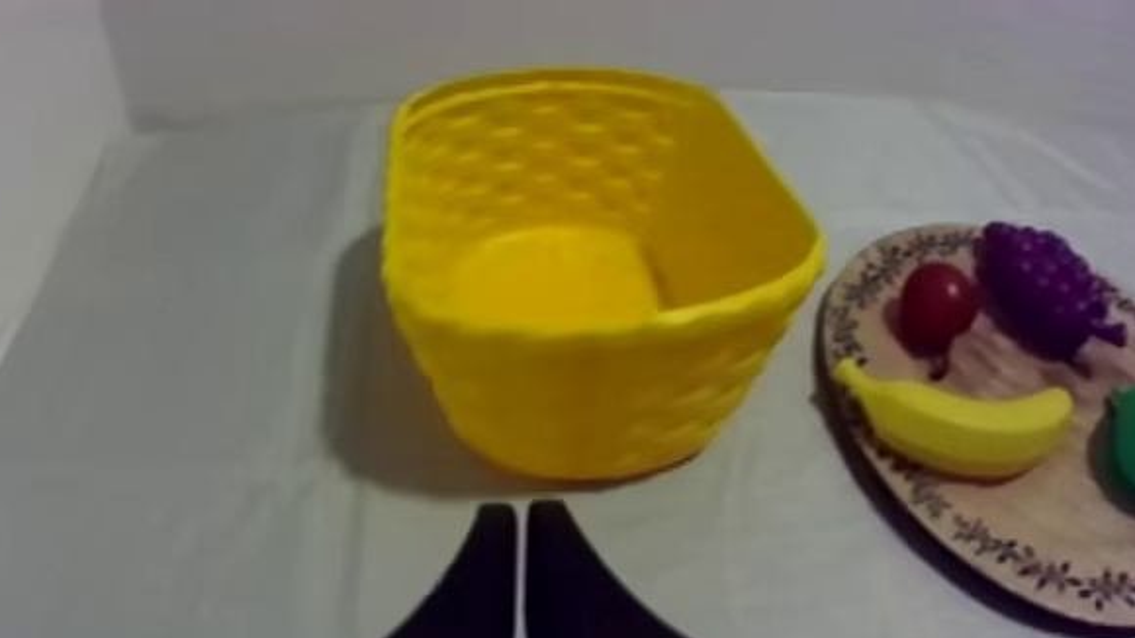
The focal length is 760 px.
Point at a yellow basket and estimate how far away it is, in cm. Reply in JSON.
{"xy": [603, 151], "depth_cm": 46.6}
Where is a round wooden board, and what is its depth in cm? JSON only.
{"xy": [1038, 527], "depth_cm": 31.6}
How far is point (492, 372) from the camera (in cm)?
29.5
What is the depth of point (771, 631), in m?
0.300
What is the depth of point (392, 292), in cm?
29.5
